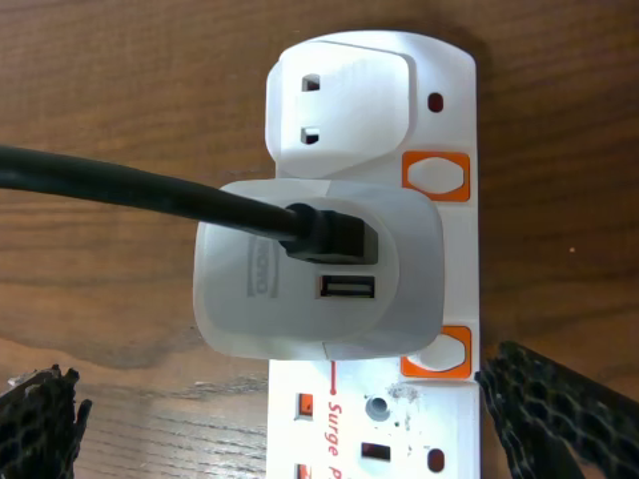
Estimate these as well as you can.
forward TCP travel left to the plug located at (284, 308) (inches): 0.8
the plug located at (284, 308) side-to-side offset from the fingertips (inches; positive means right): +0.2
